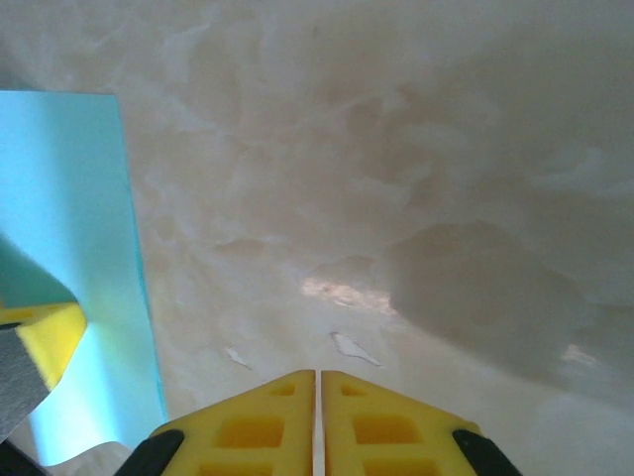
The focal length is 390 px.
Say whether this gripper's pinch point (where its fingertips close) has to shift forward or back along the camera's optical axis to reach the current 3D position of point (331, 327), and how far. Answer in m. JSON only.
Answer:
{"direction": "forward", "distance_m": 0.027}

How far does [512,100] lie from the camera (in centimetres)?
7.7

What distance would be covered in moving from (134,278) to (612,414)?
168mm

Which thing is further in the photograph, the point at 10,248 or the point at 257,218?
the point at 10,248

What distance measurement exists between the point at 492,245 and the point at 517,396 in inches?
1.57

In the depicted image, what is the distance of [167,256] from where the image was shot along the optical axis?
0.151 metres

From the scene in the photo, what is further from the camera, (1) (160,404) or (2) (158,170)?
(1) (160,404)

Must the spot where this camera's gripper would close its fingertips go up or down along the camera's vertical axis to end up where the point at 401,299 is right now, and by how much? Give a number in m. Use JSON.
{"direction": "up", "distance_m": 0.020}

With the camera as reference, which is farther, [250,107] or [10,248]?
[10,248]

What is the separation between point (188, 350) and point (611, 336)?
145mm

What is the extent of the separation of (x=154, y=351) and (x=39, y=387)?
0.050 m

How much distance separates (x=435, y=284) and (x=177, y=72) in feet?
0.324

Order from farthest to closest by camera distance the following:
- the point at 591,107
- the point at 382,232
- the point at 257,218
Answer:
the point at 257,218 > the point at 382,232 > the point at 591,107

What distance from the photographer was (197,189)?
0.131 m

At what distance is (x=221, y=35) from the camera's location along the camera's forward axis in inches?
4.23

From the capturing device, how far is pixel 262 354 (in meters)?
0.141

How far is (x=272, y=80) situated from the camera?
0.340ft

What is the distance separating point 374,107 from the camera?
0.092 meters

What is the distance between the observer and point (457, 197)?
0.292 ft

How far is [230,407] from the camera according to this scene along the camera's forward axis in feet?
0.236

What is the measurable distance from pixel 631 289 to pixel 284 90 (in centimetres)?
9.1

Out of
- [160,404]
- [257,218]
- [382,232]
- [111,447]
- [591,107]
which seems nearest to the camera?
[591,107]

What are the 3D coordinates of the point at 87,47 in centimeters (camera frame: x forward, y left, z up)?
(13.7, 8.2, 6.9)

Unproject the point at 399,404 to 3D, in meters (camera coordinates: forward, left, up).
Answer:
(0.073, -0.015, -0.030)

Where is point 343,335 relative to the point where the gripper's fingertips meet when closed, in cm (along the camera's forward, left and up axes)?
(2.5, -0.7, 0.7)

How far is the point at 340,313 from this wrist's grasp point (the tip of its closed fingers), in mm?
28

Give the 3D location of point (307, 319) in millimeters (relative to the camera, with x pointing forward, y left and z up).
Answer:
(124, 3, -25)
